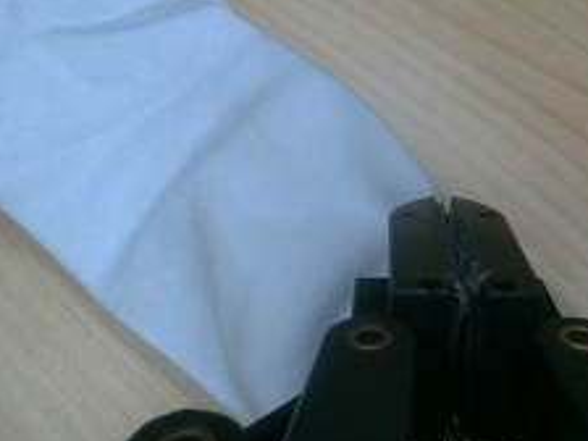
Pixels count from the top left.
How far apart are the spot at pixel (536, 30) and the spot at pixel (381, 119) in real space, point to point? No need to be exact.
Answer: The straight-line distance between the spot at pixel (536, 30) and the spot at pixel (381, 119) is 6 cm.
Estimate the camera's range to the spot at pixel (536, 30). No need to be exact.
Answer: The estimated depth of the spot at pixel (536, 30) from the camera is 18 cm.
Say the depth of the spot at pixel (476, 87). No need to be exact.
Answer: The spot at pixel (476, 87) lies at roughly 17 cm from the camera.
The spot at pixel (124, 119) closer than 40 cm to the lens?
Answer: yes
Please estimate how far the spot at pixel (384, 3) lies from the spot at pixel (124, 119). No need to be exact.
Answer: The Euclidean distance from the spot at pixel (384, 3) to the spot at pixel (124, 119) measures 9 cm.
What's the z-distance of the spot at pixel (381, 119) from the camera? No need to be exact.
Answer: The depth of the spot at pixel (381, 119) is 17 cm.
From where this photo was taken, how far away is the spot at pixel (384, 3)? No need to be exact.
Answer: The spot at pixel (384, 3) lies at roughly 19 cm from the camera.
